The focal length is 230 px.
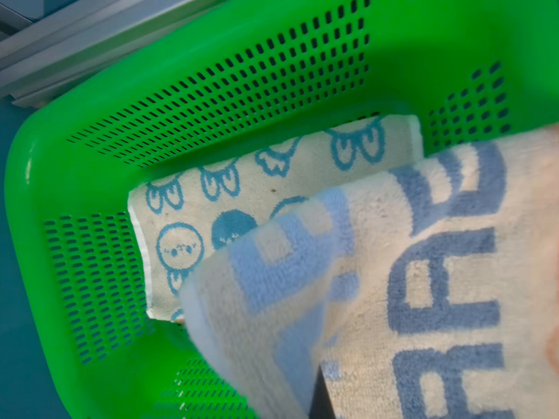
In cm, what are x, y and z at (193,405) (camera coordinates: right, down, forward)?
(-7.9, 16.8, 21.5)

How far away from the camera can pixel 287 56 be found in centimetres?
15.5

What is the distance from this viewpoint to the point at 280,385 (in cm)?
6.6

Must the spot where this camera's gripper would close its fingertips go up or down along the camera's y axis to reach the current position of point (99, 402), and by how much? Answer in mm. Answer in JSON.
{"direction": "down", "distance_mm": 102}

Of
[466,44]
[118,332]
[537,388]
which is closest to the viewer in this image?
[537,388]

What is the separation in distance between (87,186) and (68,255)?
0.199 ft

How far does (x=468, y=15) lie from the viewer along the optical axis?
4.42 inches

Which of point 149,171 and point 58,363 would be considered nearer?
point 58,363

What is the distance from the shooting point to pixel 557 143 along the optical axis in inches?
3.04

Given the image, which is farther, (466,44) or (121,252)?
(121,252)

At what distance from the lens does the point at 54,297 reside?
8.15 inches

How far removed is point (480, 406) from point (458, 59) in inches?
6.41

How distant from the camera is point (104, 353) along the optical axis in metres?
0.231

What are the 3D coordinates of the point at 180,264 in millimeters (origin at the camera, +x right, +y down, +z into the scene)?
(-95, 51, 234)

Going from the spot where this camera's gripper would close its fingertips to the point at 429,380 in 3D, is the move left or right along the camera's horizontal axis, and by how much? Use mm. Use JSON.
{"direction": "right", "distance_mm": 59}

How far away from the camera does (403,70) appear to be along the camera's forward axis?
16.2 centimetres

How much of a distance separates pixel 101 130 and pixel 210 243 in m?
0.119

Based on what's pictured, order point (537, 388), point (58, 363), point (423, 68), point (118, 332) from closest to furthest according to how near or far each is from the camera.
point (537, 388) → point (423, 68) → point (58, 363) → point (118, 332)

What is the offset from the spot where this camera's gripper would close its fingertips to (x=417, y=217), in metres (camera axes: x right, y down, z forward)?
(0.049, -0.051, -0.002)

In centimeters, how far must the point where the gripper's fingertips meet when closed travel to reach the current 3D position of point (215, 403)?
17.5

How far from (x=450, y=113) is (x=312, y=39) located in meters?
0.100

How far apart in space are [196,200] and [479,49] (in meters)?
0.220

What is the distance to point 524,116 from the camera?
0.340ft

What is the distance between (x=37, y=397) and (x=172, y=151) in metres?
0.235

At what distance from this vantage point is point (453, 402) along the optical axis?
9.1 cm

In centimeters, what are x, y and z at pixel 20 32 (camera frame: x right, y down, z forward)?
(-22.0, -14.2, 22.2)

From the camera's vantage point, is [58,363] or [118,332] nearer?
[58,363]
